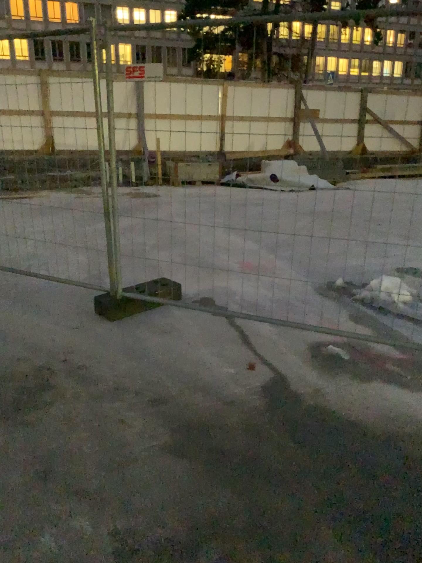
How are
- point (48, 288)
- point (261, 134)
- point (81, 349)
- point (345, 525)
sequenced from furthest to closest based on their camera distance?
point (48, 288) > point (81, 349) > point (261, 134) > point (345, 525)

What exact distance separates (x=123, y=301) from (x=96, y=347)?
631 millimetres

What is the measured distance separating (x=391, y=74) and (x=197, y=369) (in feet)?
6.34

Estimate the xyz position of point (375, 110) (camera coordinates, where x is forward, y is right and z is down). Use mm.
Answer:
(2504, 893, -890)

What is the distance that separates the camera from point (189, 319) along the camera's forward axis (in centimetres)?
345

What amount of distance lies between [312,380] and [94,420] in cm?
123

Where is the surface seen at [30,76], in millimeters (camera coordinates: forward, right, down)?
(3281, -1266, -1399)

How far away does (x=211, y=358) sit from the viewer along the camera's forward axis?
2902 mm

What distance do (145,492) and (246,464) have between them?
45 cm

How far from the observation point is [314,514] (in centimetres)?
178

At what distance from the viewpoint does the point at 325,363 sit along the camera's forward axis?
2875mm

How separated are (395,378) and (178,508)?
154 cm

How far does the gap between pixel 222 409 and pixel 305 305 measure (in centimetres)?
137

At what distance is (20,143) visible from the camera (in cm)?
355

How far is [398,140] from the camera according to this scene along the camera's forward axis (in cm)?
251

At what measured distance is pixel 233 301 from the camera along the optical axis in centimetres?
336

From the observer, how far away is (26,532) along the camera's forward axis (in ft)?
5.51

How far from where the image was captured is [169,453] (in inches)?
82.3

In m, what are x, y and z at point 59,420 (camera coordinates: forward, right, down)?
(2.29, -0.74, 0.71)

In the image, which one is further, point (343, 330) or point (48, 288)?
point (48, 288)

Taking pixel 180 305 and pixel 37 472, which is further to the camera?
pixel 180 305

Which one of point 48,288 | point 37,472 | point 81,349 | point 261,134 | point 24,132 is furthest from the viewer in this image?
point 48,288

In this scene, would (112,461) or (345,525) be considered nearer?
(345,525)
